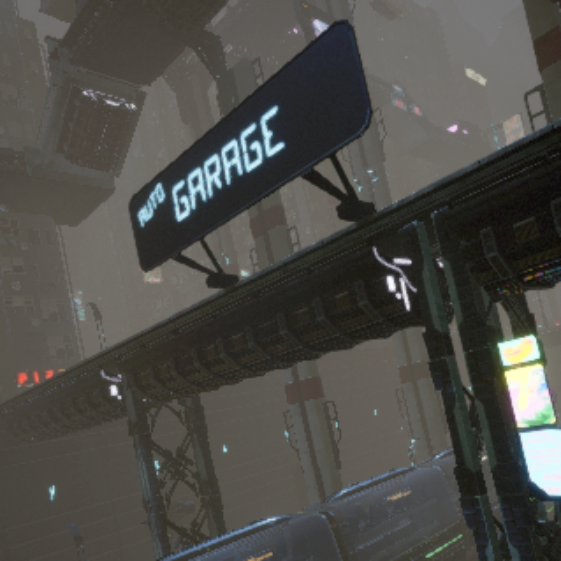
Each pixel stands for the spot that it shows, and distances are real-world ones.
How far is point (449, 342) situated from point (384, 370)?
4305 cm

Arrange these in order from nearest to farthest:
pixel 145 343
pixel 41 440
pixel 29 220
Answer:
1. pixel 145 343
2. pixel 41 440
3. pixel 29 220

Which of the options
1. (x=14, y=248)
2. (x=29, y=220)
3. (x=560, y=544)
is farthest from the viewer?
(x=29, y=220)

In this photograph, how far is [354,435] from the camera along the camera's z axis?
4764 cm

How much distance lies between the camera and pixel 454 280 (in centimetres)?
1168

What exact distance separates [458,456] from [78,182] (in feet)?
107

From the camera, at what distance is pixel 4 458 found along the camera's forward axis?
29.0m

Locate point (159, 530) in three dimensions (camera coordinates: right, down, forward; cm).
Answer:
(-447, 924, 1965)

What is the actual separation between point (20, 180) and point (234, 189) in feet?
94.8

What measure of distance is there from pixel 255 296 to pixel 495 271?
257 inches

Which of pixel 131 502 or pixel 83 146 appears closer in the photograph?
pixel 131 502

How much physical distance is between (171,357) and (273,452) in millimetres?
25531

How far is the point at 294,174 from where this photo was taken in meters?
11.2

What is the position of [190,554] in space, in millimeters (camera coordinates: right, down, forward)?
(-2772, 8495, 16314)

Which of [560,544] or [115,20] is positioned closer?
[560,544]

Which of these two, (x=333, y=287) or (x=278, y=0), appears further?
(x=278, y=0)

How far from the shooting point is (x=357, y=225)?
11845mm

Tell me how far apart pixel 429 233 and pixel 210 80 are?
44.9 meters

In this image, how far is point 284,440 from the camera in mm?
42349

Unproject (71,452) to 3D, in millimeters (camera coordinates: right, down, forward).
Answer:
(-11959, 9994, 31496)

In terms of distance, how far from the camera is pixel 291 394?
93.7ft

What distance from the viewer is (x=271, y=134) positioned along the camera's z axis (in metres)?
11.7

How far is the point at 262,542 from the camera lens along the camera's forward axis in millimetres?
37900
